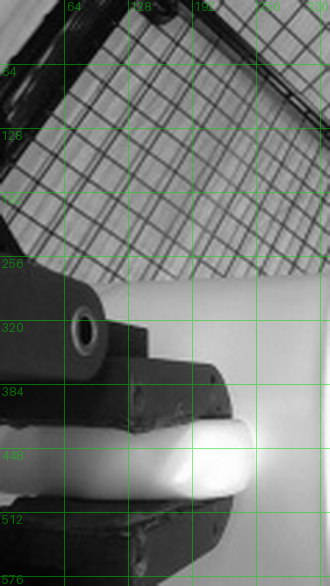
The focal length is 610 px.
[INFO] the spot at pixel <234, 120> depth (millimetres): 281
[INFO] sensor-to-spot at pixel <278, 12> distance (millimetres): 312
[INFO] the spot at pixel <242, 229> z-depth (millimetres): 267
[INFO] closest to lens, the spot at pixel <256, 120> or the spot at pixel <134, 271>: spot at pixel <134, 271>
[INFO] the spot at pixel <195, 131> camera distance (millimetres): 269
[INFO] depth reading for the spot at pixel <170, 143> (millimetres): 262
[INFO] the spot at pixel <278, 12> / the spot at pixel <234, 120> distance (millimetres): 70
